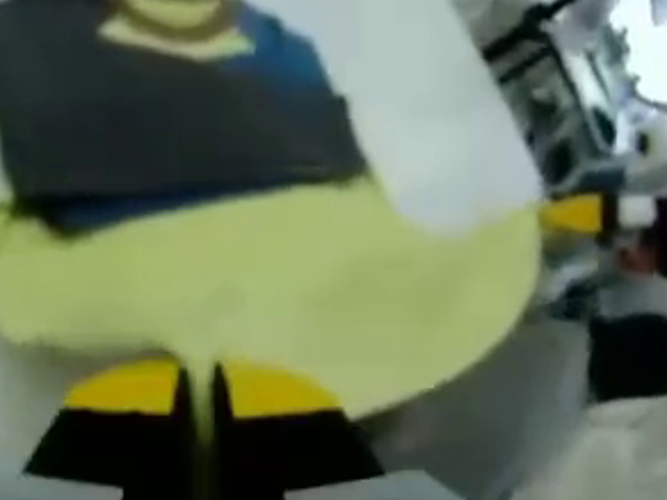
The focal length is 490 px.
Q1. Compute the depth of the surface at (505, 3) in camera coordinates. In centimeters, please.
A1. Around 208.7 cm.

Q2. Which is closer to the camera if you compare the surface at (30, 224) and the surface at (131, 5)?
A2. The surface at (30, 224).

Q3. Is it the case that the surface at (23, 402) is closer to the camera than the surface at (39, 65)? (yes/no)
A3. Yes.

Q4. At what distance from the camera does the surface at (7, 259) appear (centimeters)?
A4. Around 21.6 cm.

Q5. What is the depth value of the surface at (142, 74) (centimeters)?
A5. Around 30.9 cm.

